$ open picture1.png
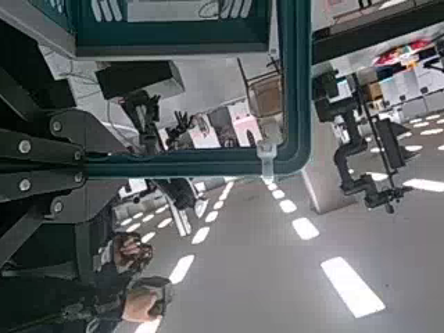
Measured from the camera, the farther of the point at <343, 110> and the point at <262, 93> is the point at <262, 93>.
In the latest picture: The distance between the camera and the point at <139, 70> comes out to 8.0 feet.
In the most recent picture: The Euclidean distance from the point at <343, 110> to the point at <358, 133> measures 0.5 feet.
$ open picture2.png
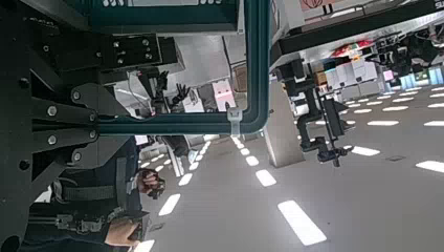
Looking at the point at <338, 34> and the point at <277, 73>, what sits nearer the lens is the point at <338, 34>.
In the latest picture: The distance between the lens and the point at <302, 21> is 4.4 feet.
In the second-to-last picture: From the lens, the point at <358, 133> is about 5.3 feet away.
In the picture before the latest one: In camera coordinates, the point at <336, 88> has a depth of 5.0 feet.
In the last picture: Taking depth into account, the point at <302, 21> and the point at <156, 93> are 5.4 feet apart.
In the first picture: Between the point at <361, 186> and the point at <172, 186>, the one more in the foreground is the point at <361, 186>.
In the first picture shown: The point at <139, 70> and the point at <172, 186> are 3.1 feet apart.
